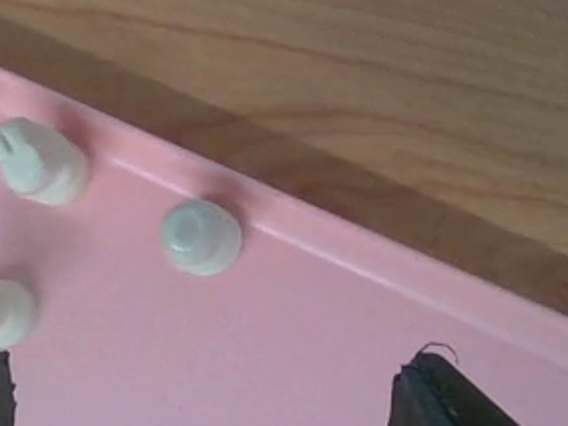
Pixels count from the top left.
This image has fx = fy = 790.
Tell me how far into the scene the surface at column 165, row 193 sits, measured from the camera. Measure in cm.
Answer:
19.3 cm
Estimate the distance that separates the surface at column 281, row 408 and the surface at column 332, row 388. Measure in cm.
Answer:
1.2 cm
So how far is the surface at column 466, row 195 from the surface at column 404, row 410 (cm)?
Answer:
11.1 cm
